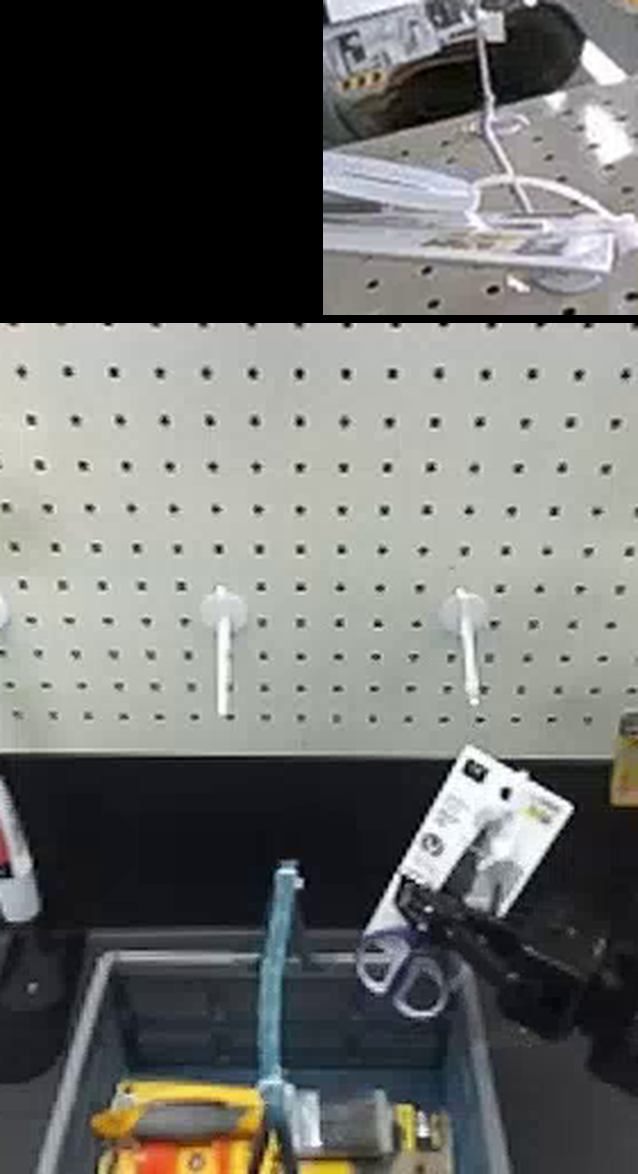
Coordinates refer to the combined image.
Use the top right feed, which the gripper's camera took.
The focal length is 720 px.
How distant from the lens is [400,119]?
1.60m

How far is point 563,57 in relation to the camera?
1574 millimetres

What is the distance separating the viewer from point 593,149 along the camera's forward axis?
17.51 inches

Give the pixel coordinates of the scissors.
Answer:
(370, 227)

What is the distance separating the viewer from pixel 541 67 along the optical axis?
1561 mm

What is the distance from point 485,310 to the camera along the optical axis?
32.6 cm

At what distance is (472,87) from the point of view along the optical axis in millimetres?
1547

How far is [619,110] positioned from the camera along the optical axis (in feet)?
1.60

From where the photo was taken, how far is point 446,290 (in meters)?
0.34
